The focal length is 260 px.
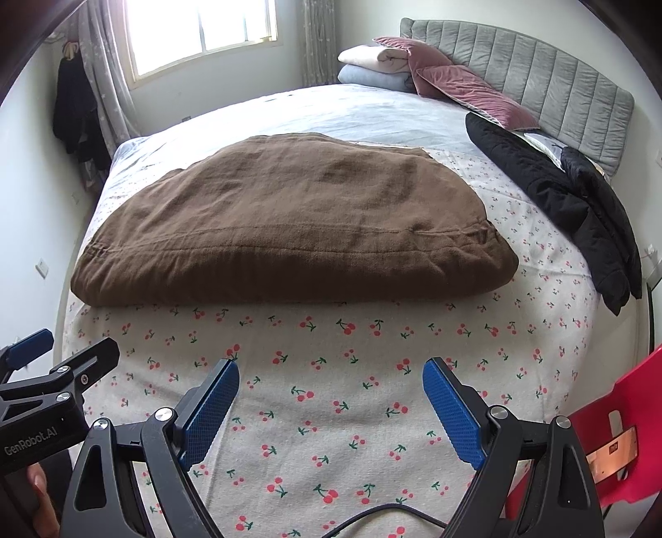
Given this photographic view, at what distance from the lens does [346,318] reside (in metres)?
0.233

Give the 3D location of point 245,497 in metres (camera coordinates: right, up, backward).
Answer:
(-0.063, -0.151, -0.132)

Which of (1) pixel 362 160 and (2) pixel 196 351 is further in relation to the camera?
(1) pixel 362 160

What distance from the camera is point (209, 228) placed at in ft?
0.780

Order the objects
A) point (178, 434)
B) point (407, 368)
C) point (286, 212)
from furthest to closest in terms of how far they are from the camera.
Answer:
point (286, 212), point (407, 368), point (178, 434)

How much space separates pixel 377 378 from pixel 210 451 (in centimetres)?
14.8

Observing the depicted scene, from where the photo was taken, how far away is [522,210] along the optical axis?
355 mm

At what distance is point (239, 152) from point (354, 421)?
1.354 ft

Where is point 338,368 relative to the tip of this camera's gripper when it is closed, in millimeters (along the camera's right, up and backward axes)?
(4, -27, -74)

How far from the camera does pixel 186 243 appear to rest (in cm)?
22.4

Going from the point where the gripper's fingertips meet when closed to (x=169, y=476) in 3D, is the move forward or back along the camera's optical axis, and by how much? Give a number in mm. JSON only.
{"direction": "back", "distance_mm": 87}

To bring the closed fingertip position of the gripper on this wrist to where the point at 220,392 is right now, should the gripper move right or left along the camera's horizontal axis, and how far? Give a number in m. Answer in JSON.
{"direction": "left", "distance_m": 0.046}

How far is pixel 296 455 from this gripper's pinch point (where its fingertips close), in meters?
0.093

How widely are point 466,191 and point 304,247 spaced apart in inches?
8.91

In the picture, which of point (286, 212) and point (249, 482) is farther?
point (286, 212)

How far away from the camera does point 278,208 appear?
0.258 m

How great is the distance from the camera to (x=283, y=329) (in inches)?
8.90

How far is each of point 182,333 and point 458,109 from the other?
142.5 centimetres

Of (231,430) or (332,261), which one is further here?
(332,261)

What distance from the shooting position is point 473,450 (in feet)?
0.199

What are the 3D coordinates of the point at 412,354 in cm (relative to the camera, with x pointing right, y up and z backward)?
(7.0, -5.5, -21.0)

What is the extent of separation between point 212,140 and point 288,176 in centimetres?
50.5

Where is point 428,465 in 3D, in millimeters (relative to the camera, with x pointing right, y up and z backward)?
(72, -131, -148)

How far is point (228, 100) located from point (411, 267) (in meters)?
2.397

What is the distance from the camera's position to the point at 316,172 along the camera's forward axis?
31.9 centimetres

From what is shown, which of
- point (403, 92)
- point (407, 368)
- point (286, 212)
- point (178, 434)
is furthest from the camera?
point (403, 92)

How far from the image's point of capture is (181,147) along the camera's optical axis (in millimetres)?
607
